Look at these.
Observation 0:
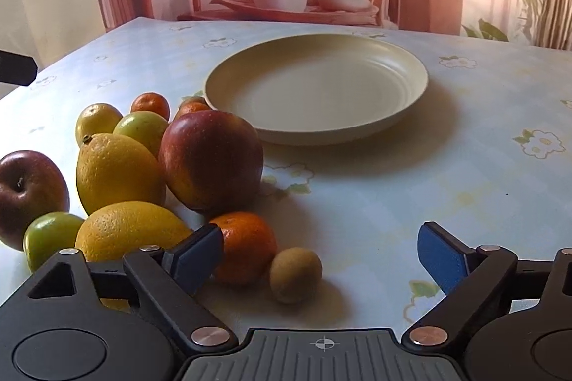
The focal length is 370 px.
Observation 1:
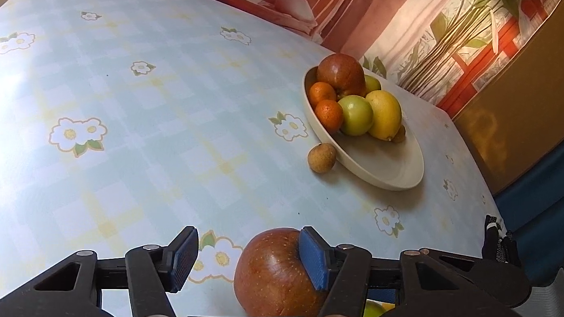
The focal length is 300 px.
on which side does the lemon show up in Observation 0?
left
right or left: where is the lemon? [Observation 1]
right
